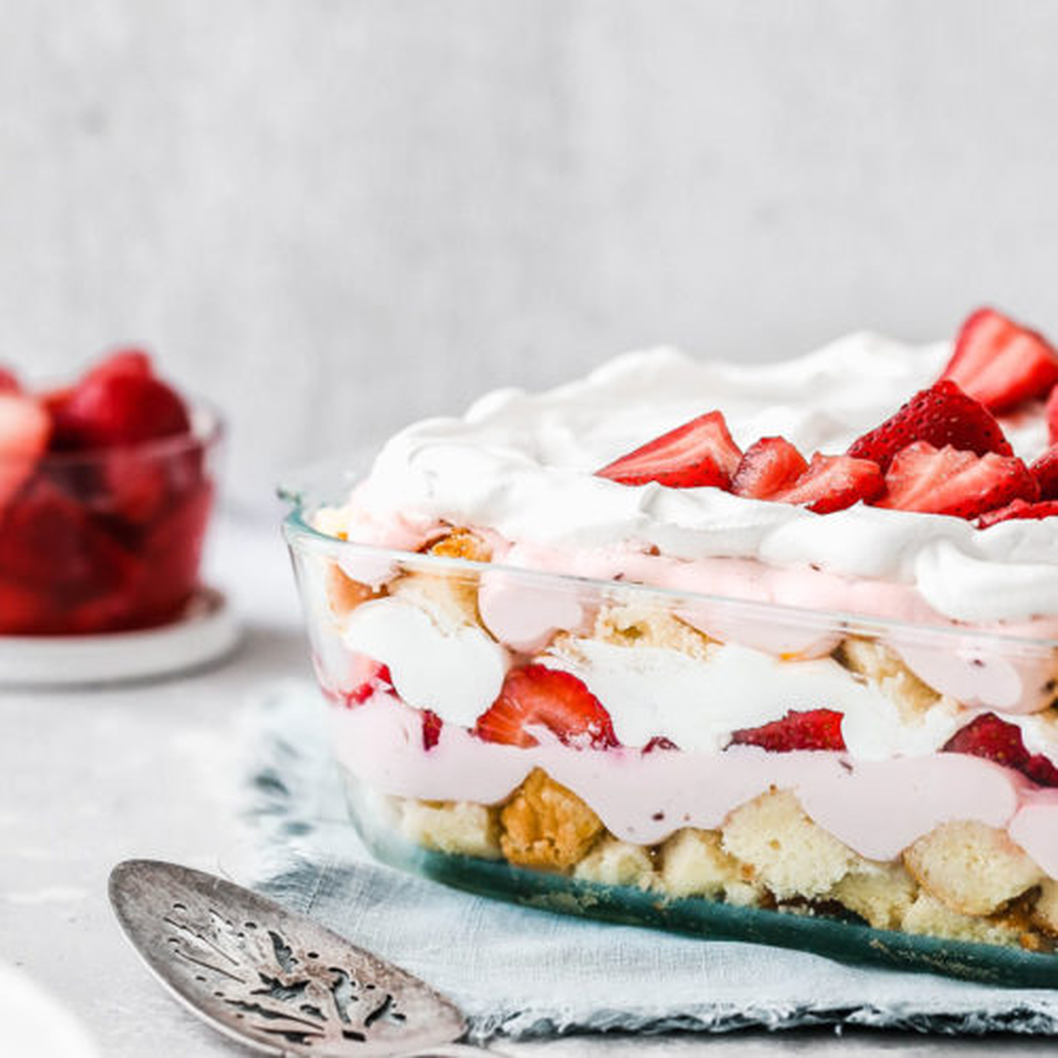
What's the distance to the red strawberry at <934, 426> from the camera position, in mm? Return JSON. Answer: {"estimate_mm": 511}
